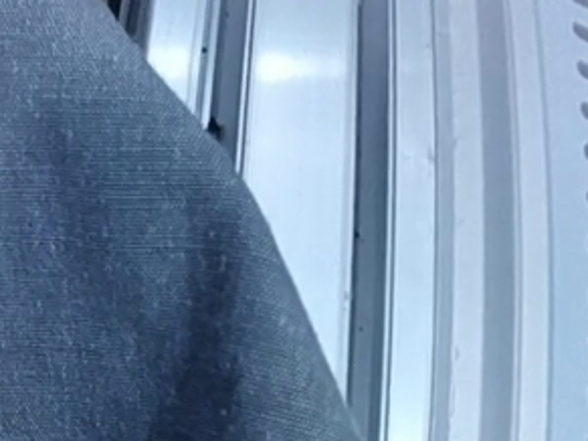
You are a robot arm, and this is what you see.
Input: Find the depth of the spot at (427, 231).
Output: 129 mm
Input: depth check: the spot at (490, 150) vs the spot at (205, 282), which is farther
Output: the spot at (490, 150)
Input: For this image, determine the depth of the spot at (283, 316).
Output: 95 mm
